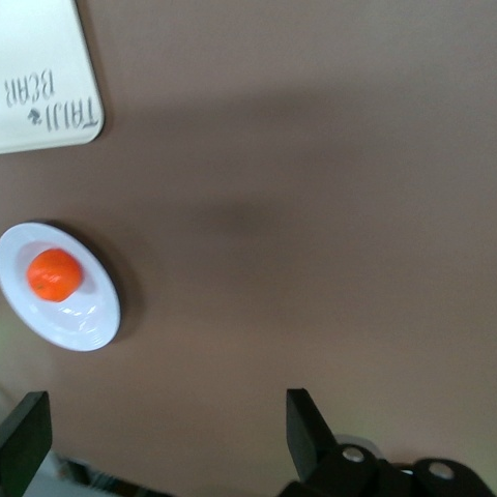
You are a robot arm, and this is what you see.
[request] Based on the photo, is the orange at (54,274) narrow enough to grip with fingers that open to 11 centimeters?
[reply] Yes.
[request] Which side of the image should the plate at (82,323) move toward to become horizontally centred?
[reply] Right.
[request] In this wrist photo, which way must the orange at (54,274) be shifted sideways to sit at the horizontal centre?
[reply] Right.
